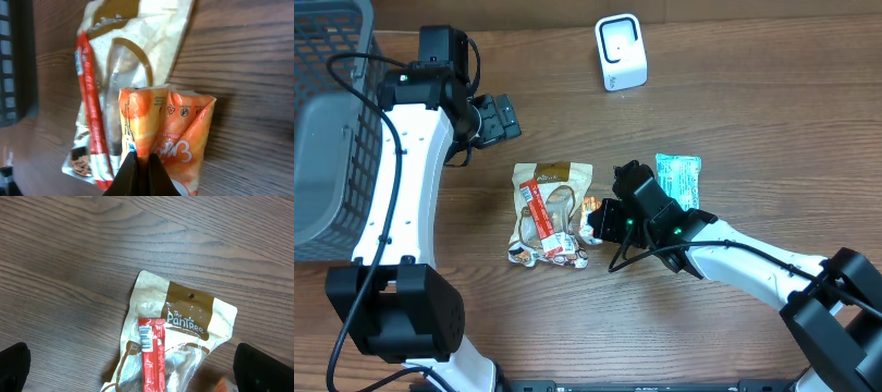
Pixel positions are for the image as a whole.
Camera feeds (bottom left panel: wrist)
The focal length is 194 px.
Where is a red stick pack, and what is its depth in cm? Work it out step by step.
Location: (152, 352)
Edge pixels: (142, 355), (164, 355)
Size in the image = 164 - 142 = 22 px
True size ≈ 2.8 cm
Depth = focal length × true size / size in the image = 194 × 2.8 / 22 = 24.7 cm
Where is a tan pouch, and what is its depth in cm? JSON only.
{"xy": [191, 317], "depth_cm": 25.6}
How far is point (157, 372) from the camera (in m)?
0.25
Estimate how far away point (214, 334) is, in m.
0.26
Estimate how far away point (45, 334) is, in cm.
27.1
